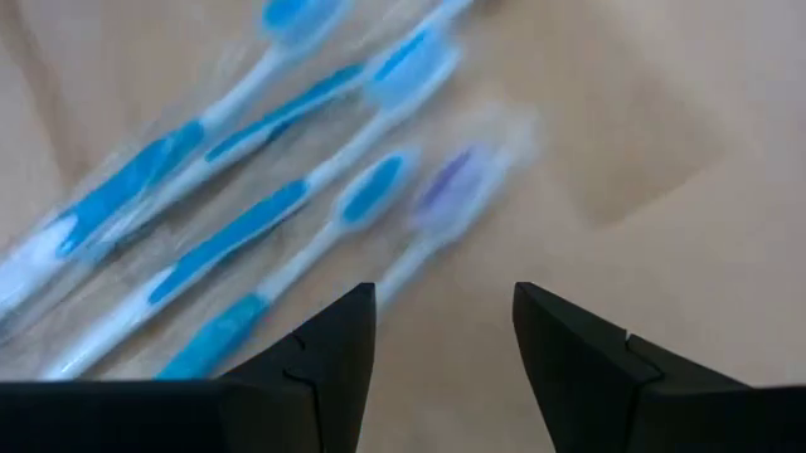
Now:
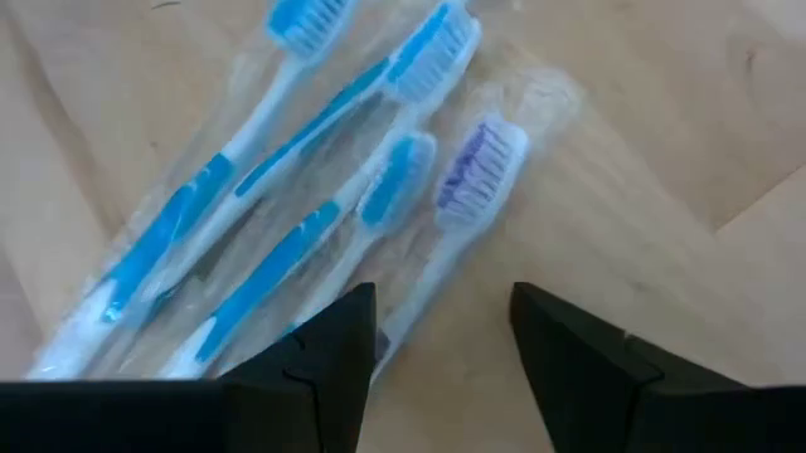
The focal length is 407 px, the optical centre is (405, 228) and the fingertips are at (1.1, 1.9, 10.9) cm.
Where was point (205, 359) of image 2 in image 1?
[157, 301]
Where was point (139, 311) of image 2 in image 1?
[99, 248]
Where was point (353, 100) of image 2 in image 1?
[332, 91]
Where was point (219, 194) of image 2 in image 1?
[190, 155]
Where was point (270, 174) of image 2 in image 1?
[241, 146]
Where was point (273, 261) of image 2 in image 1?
[241, 223]
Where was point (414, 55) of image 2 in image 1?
[396, 64]
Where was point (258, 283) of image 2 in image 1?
[221, 241]
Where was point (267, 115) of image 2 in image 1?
[245, 93]
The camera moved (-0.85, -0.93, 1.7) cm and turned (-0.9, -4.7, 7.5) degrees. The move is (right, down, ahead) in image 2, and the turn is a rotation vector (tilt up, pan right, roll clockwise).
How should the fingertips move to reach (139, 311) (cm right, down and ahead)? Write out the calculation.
Match in image 1: (99, 248)
Lens distortion: small
Without the rotation = (99, 248) rotated by (0.9, 4.7, -7.5) degrees = (153, 276)
Parallax in y = 276 - 311 = -35 px
Pixels from centre = 276 - 228 = 48 px
Depth = (focal length * move down - pixels from centre * move ahead) / parallax = (407 * (-0.93) - 48 * 1.7) / (-35) = (-378.51 - 81.6) / (-35) = -460.11 / (-35) = 13.1 cm
Right of the camera = (x - centre x) * depth / focal length = (139 - 405) * 13.1 / 407 = -8.6 cm
Down from the camera = (y - centre y) * depth / focal length = (311 - 228) * 13.1 / 407 = 2.7 cm
From the fingertips = (right, down, depth) - fingertips = (-8.6, 2.7, 13.1) - (1.1, 1.9, 10.9) = (-9.7, 0.8, 2.2) cm
Between the fingers? no
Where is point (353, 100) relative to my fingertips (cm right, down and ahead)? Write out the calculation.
Match in image 1: (332, 91)
Lens distortion: small
Without the rotation = (332, 91) rotated by (0.9, 4.7, -7.5) degrees = (348, 94)
Parallax in y = 94 - 100 = -6 px, too small to triangulate
Depth ≈ 12.4 cm
Right of the camera = (x - centre x) * depth / focal length = (353 - 405) * 12.4 / 407 = -1.6 cm
Down from the camera = (y - centre y) * depth / focal length = (100 - 228) * 12.4 / 407 = -3.9 cm
From the fingertips = (right, down, depth) - fingertips = (-1.6, -3.9, 12.4) - (1.1, 1.9, 10.9) = (-2.7, -5.8, 1.5) cm
Between the fingers? no
